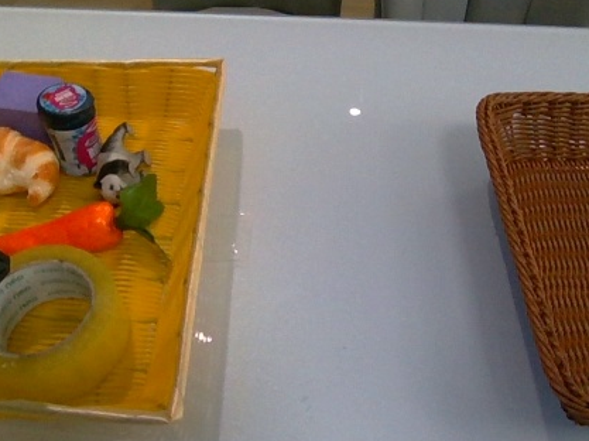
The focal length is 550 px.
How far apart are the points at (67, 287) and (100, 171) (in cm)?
12.8
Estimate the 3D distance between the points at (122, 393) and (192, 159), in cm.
23.1
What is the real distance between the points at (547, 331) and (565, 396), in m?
0.049
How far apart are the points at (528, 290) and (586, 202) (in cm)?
18.7
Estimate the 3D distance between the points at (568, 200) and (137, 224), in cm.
40.9
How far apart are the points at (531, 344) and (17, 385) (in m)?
0.359
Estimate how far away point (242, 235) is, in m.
0.530
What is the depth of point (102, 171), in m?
0.527
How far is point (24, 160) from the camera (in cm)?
52.3
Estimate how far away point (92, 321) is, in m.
0.395
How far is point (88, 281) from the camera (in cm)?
43.0
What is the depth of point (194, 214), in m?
0.460
